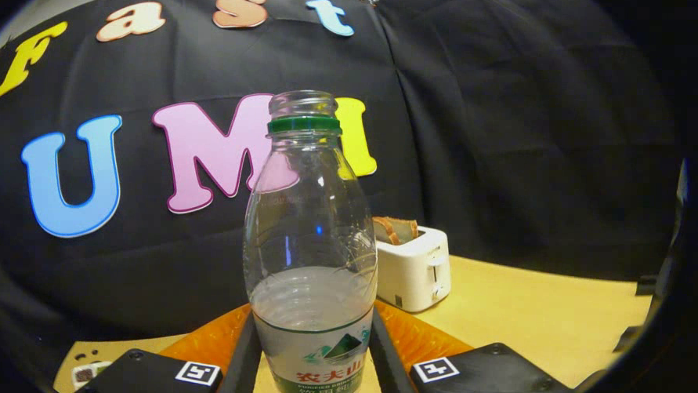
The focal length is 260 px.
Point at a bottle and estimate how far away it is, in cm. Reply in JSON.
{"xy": [309, 225], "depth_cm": 9.9}
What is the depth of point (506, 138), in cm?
71.0
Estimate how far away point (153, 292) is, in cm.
47.6
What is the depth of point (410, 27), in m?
0.878
